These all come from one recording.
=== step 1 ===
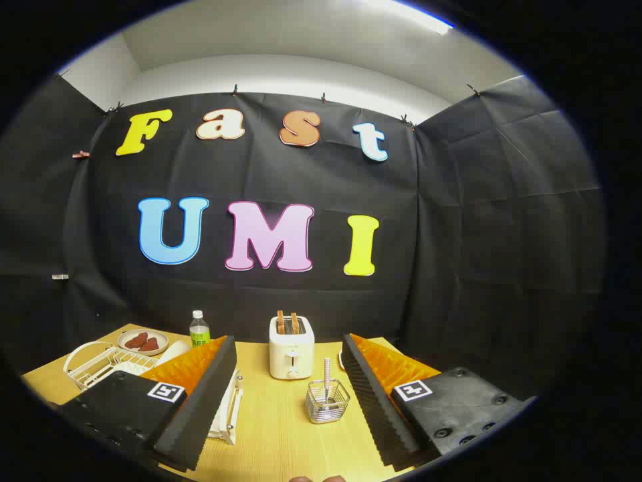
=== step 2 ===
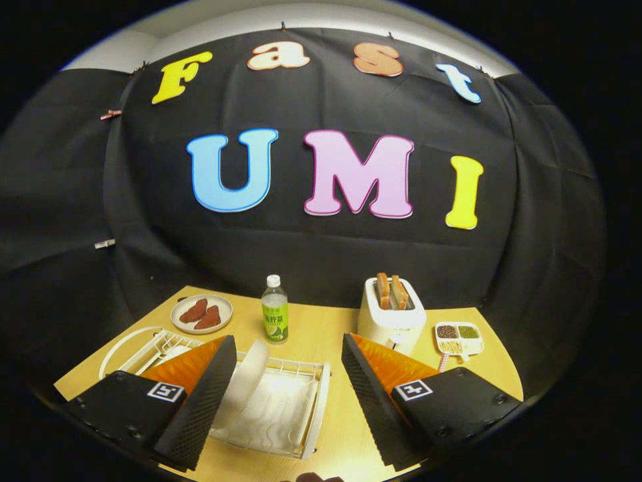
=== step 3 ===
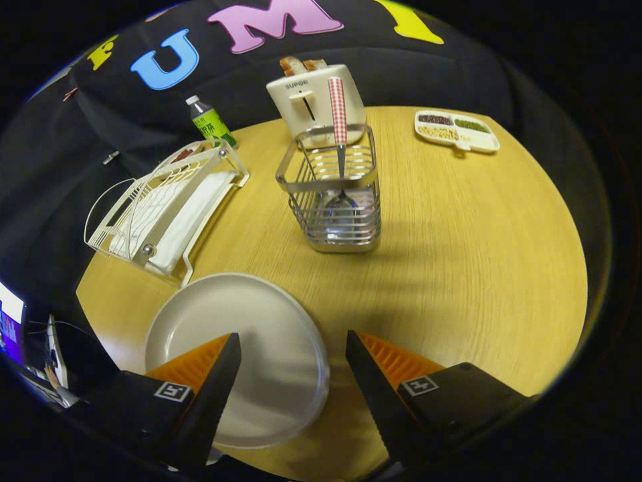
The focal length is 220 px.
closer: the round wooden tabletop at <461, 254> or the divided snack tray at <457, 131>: The round wooden tabletop.
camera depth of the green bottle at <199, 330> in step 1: 505 mm.
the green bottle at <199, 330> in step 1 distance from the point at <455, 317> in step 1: 976 mm.
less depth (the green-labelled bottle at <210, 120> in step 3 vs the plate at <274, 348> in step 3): The plate.
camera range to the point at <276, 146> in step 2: 625 mm.
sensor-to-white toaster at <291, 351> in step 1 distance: 486 mm.
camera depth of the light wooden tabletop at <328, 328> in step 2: 569 mm.
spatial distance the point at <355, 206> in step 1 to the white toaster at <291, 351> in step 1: 729 mm.
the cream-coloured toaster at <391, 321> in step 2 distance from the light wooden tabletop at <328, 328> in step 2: 242 mm.
